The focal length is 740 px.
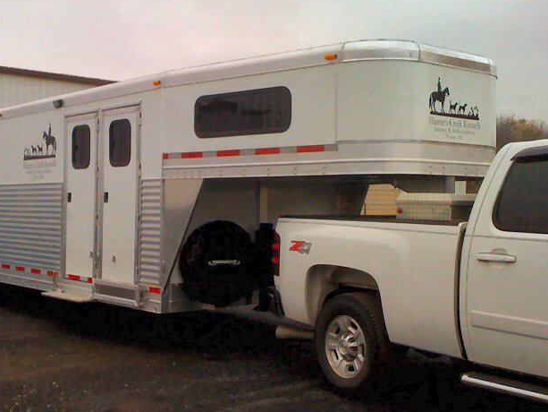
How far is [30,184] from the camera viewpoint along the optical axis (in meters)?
10.5

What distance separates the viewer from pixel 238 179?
817 cm

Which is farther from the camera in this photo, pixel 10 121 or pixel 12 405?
pixel 10 121

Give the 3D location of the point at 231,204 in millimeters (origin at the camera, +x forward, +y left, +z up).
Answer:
(8567, 501, 16)

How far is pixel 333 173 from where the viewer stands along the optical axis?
22.4 feet

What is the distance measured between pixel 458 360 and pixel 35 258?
6587 millimetres

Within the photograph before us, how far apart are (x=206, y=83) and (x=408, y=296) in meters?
3.32

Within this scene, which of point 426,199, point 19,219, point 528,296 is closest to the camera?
point 528,296

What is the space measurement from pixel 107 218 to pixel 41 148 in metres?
2.02

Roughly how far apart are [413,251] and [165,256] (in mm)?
3198

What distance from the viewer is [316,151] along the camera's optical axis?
6948mm

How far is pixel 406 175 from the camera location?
7.15 metres

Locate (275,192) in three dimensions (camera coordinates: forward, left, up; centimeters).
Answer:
(905, -2, 17)

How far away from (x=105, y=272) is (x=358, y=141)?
3.87 metres

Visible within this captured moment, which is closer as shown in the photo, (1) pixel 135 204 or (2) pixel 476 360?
(2) pixel 476 360

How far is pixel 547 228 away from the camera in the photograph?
5028 millimetres

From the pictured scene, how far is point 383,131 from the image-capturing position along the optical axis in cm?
672

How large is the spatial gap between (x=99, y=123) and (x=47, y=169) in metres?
1.47

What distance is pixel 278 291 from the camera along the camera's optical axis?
7.24 m

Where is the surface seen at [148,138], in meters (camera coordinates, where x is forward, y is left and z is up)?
(8.38, 1.43, 0.77)

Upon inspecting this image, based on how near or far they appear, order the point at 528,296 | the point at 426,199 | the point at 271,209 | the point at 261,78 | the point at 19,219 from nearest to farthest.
the point at 528,296 < the point at 426,199 < the point at 261,78 < the point at 271,209 < the point at 19,219

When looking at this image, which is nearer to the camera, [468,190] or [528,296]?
[528,296]

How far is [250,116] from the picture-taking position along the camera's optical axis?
7.44 m
